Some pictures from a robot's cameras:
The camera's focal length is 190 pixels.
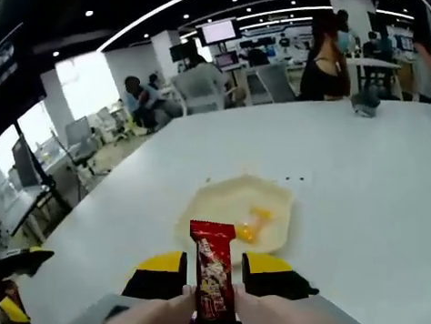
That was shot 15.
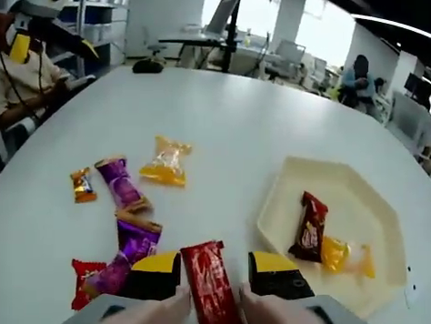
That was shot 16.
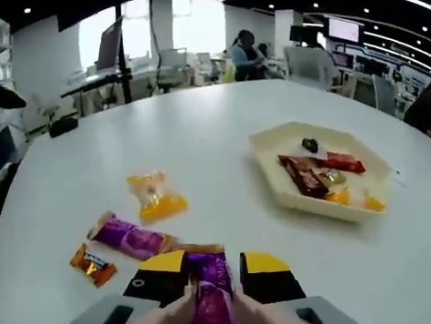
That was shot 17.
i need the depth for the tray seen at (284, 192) 0.168 meters.
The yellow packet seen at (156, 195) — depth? 0.187 meters.
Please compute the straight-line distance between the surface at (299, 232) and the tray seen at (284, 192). 0.042 meters.
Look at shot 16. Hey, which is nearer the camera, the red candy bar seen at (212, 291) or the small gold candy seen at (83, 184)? The red candy bar.
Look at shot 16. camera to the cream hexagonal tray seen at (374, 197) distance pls 0.201 meters.
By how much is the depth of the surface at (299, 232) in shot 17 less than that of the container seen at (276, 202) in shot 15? 0.184 meters.
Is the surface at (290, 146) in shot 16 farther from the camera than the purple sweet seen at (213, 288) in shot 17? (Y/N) Y.
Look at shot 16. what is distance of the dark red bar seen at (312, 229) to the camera 0.161 meters.
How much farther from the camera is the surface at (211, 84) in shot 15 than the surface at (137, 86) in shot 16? 1.295 meters.
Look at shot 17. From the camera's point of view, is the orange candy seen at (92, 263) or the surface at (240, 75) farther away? The surface at (240, 75).
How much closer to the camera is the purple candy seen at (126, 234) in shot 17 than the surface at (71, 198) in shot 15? 1.854 meters.
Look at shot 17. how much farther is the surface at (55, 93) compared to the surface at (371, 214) 2.679 meters.
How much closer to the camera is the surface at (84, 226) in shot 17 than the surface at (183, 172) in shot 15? 0.400 meters.
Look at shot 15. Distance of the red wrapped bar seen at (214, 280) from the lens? 0.106 meters.
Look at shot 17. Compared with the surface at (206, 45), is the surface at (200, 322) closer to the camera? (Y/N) Y.
